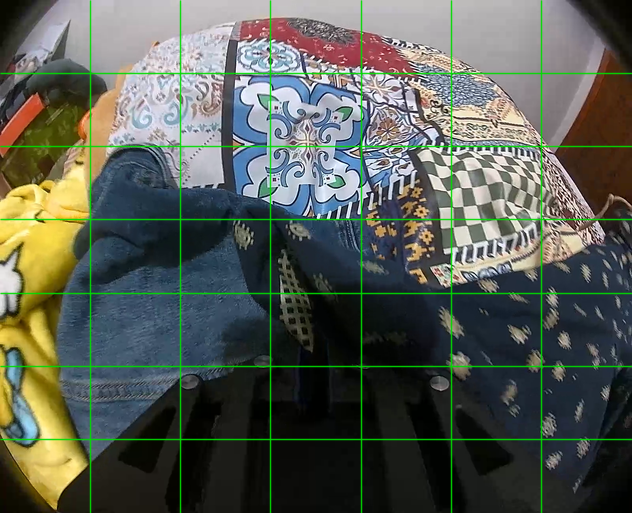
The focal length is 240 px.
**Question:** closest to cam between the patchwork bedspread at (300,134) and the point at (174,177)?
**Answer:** The point at (174,177) sits closer.

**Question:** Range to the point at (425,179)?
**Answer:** Estimated at 6.3 inches.

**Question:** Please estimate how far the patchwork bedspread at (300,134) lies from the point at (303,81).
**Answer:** They're about 2.1 inches apart.

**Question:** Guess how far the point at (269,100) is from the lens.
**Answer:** Its depth is about 6.3 inches.

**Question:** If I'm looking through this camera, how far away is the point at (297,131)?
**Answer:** Its depth is about 7.0 inches.

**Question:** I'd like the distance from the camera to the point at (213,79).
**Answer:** Approximately 5.6 inches.

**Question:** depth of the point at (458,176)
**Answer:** Approximately 6.2 inches.

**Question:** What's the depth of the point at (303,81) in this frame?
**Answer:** That's 6.7 inches.

